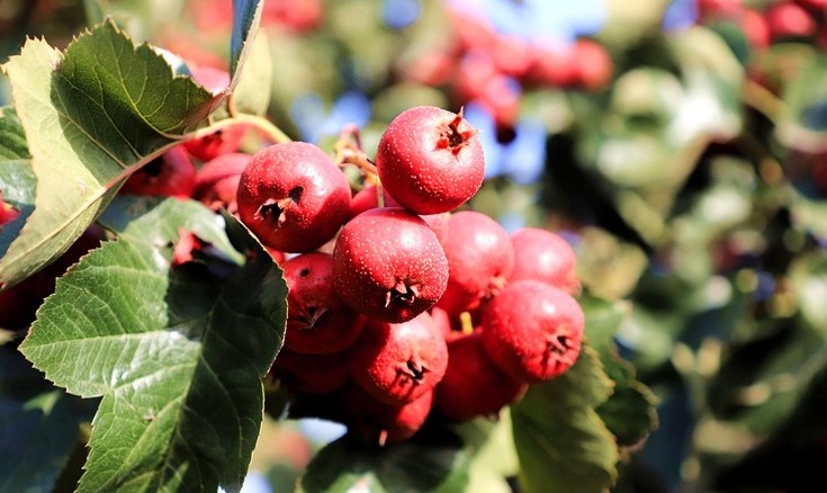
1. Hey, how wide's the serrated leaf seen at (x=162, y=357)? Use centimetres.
The serrated leaf seen at (x=162, y=357): about 4.8 cm.
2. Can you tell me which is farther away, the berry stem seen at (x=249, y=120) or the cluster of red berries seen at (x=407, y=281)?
The berry stem is the farther one.
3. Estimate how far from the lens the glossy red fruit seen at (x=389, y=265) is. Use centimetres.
21.8 cm, roughly.
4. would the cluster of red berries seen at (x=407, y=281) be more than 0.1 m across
no
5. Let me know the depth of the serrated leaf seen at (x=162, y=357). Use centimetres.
23.1 cm or so.
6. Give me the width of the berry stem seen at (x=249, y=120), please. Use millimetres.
Close to 2 mm.
